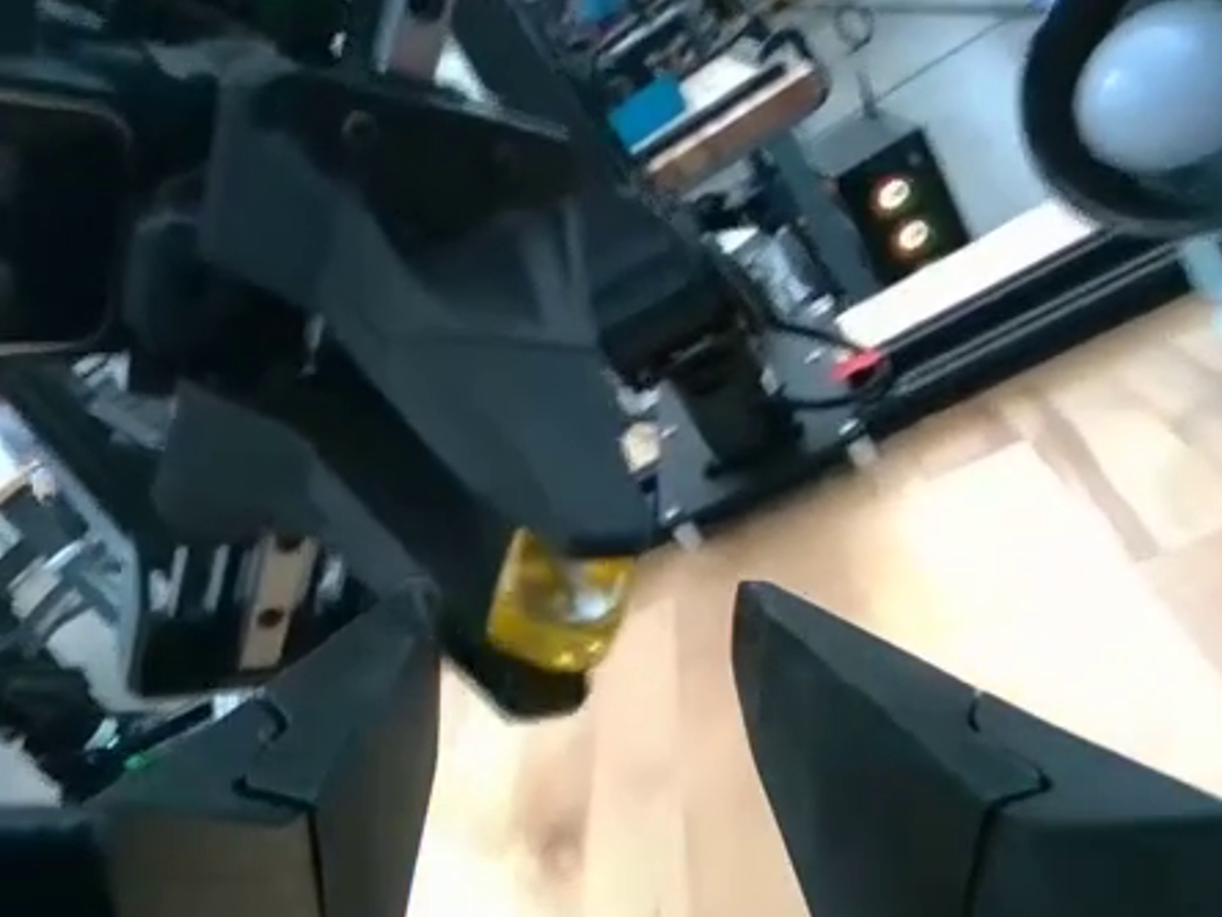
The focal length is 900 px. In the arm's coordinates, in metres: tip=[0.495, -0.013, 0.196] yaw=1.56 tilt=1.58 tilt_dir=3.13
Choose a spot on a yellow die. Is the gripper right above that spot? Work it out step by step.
Yellow die: pixel (560, 598)
Going straight down, the gripper lands at: (601, 622)
Gap right in the image: about -0.001 m
Gap up in the image: about -0.007 m, after correcting for the viewing angle (in raw pixels, the point is above the landing spot)
Image right, in the arm's axes = (cos(yaw), sin(yaw)) = (cos(1.56), sin(1.56)) = (0.011, 1.000)
Image up, in the arm's axes = (-sin(yaw), cos(yaw)) = (-1.000, 0.011)
Move = gap right * image right + gap up * image up = -0.001 * (0.011, 1.000) + (-0.007) * (-1.000, 0.011) = (0.007, -0.001) m
Goal = tip + move = (0.495, -0.013) + (0.007, -0.001) = (0.502, -0.014) m
Length of the move = sqrt(0.007^2 + (-0.001)^2) = 0.007 m
Lined up (within 0.02 m)? 0.007 < 0.02, so yes
